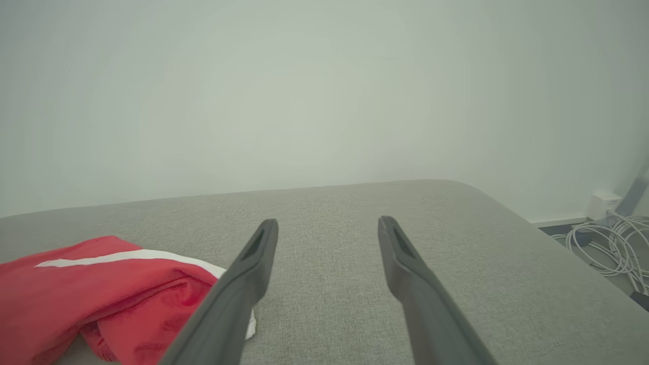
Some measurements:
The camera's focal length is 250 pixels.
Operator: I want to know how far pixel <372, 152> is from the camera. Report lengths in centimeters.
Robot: Around 68 cm.
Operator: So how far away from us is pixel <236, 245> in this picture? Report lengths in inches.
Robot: Its depth is about 13 in.
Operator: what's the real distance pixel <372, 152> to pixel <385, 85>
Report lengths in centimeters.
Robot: About 17 cm.
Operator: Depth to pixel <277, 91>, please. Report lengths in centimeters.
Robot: Looks like 60 cm.
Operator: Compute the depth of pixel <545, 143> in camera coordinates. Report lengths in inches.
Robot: 29 in or so.
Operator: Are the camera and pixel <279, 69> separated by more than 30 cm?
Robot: Yes.
